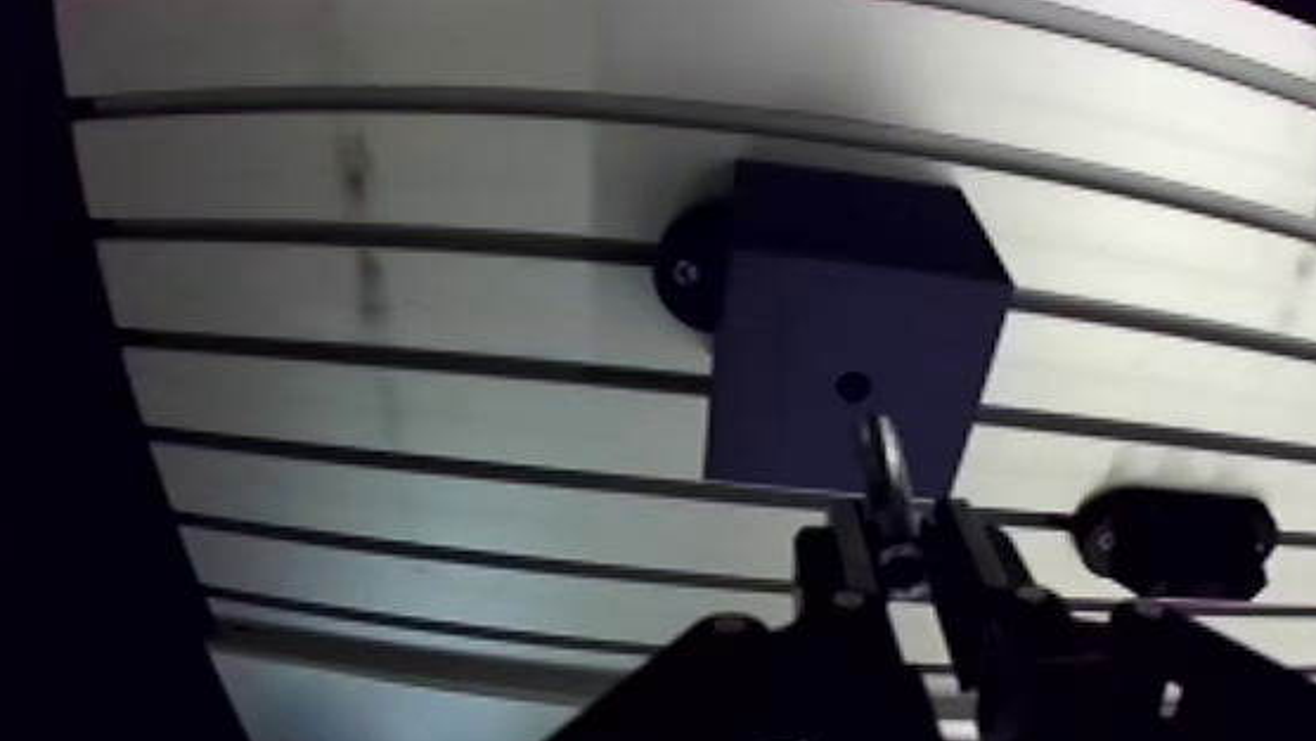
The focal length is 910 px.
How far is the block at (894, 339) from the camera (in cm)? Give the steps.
Actual size ~ 7.3 cm
Opposite edges: (722, 320), (992, 350)
Size in the image = sqrt((992 - 722)**2 + (350 - 320)**2) = 272 px
Depth = focal length * actual size / size in the image = 910 * 7.3 / 272 = 24.4 cm
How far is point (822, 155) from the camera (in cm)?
27.6
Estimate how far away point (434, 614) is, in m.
0.407
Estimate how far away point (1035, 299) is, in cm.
31.2
